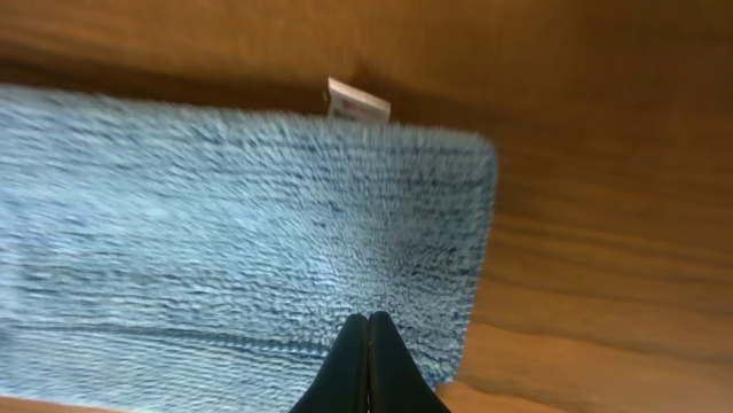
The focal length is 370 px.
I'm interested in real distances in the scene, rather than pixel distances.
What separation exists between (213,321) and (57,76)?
10.5 cm

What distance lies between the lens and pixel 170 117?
0.417 ft

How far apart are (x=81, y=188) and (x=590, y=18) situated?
0.185 metres

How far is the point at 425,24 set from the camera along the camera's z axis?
124mm

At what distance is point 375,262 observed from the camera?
0.434ft

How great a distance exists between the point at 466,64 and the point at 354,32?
40mm

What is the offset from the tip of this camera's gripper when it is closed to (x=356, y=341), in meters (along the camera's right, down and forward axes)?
(-0.001, -0.007, -0.019)

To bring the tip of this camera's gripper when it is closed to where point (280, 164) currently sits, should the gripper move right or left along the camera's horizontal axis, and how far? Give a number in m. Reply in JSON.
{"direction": "left", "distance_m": 0.028}

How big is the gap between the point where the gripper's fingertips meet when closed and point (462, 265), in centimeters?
5.3

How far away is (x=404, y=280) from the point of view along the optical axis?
5.24 inches

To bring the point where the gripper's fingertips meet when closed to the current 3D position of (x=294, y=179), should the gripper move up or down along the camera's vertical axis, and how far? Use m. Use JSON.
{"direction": "up", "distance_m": 0.044}

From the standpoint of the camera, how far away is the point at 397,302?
0.441ft

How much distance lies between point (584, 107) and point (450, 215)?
2.29 inches

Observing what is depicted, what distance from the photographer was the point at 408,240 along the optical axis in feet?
0.428

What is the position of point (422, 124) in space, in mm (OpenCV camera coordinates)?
(20, -28, 128)

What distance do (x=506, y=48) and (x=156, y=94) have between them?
123 millimetres

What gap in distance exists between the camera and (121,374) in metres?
0.144

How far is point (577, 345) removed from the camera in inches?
5.32

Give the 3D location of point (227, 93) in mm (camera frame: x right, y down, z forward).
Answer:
(-48, -39, 130)

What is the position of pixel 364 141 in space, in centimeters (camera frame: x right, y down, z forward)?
(0.1, -2.1, 12.5)

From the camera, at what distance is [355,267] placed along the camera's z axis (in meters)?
0.133

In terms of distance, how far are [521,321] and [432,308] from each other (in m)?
0.033
